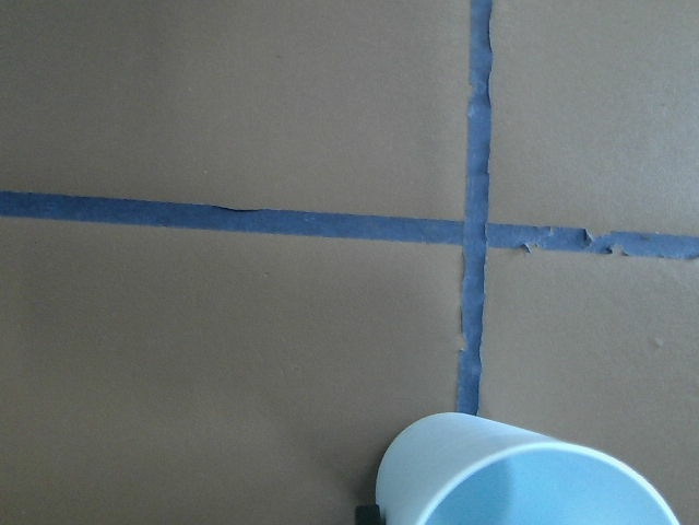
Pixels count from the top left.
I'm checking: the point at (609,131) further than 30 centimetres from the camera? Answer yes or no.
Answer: no
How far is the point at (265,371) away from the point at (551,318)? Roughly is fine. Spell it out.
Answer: twelve centimetres
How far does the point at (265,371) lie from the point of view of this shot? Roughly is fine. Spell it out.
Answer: twenty-one centimetres
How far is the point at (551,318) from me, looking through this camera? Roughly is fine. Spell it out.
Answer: twenty-two centimetres
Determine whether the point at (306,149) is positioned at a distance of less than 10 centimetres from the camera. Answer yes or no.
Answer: no
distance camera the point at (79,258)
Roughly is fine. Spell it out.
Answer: twenty centimetres
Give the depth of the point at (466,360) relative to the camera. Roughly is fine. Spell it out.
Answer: twenty-two centimetres
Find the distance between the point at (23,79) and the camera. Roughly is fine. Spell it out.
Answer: twenty centimetres
